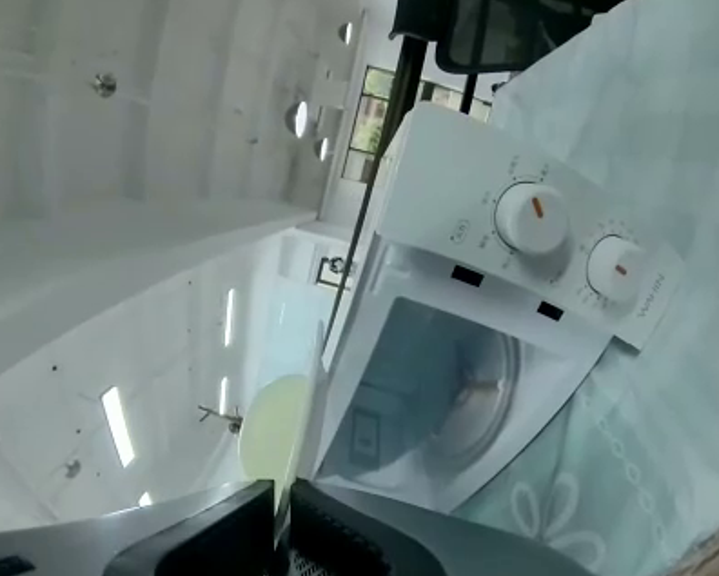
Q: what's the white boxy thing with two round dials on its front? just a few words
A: a microwave oven
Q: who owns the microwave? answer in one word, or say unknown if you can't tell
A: unknown
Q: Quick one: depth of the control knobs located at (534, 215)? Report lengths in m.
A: 0.15
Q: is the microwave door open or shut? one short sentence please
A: the microwave door is open.
